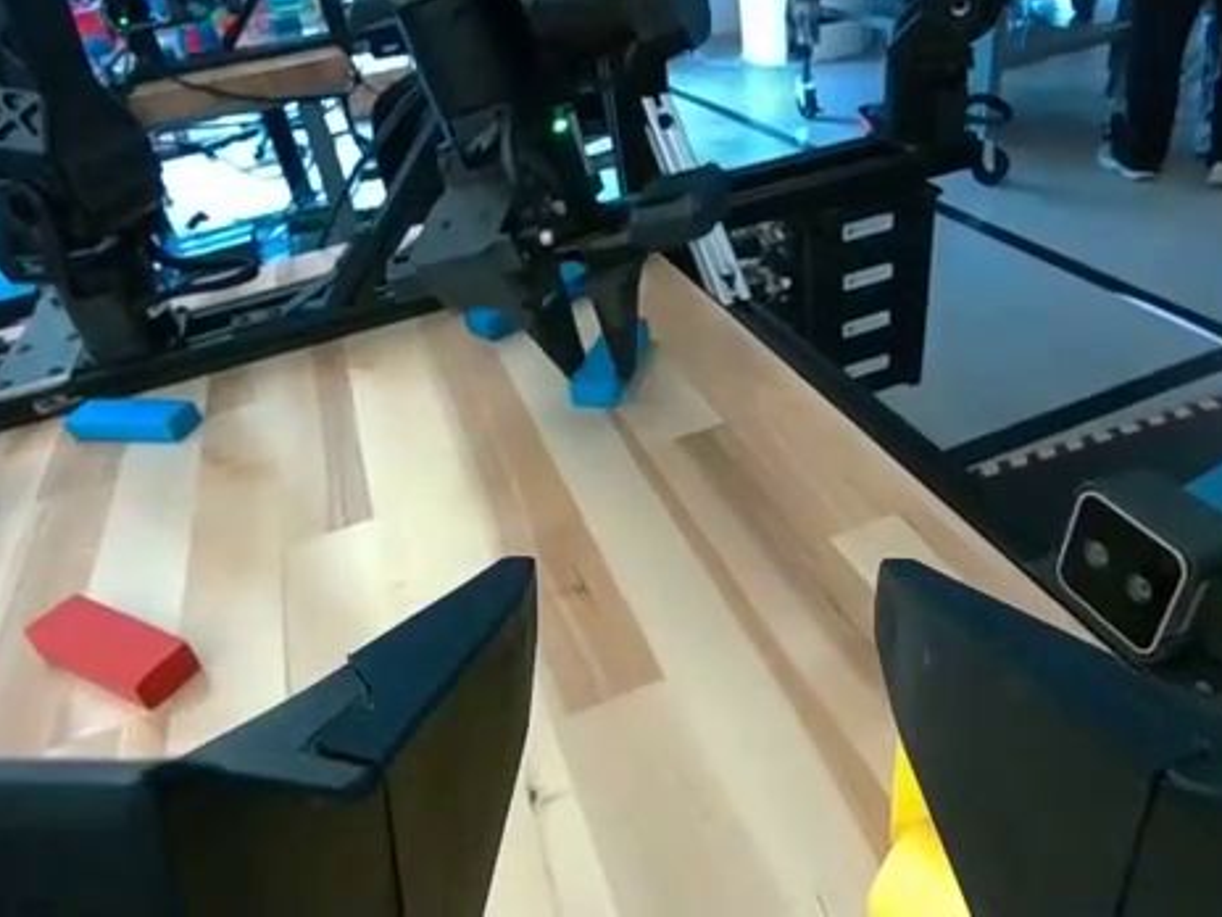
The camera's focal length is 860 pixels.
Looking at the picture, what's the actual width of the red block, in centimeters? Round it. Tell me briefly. Probably around 3cm.
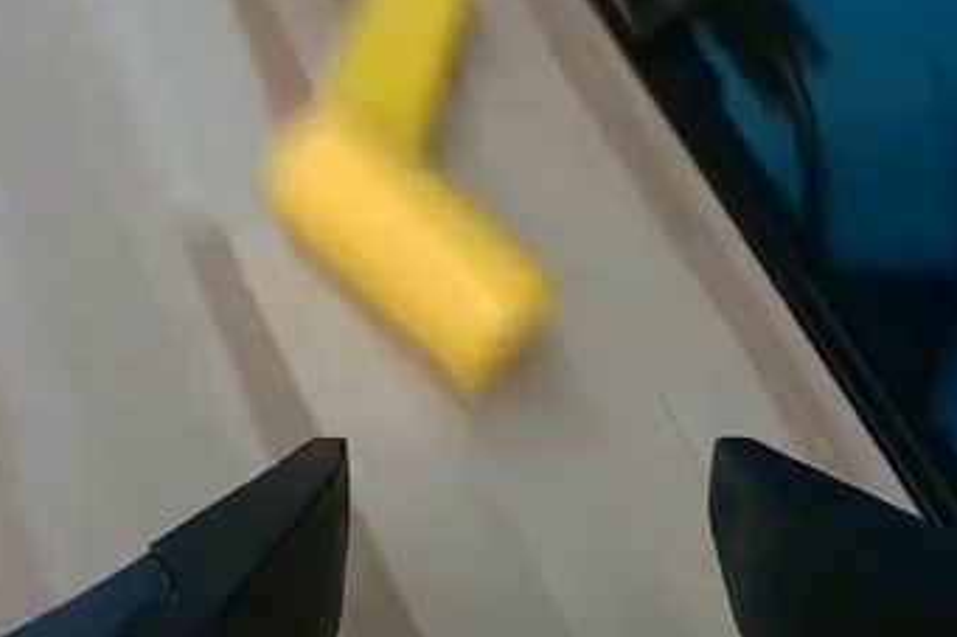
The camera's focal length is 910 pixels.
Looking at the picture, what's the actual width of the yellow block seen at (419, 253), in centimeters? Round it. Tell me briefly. Probably around 3cm.
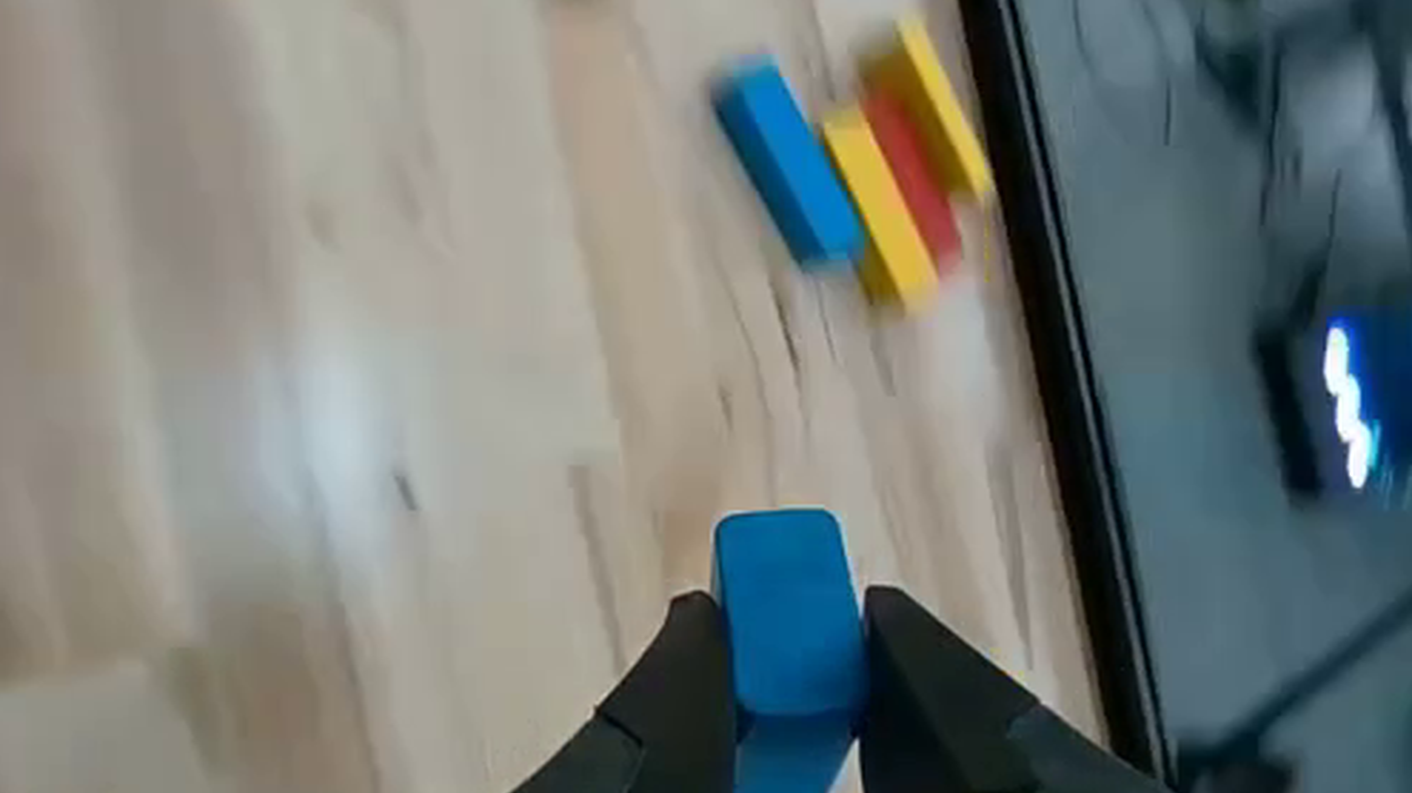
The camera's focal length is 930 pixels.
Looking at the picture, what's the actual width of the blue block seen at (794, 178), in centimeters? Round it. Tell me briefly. Probably around 3cm.
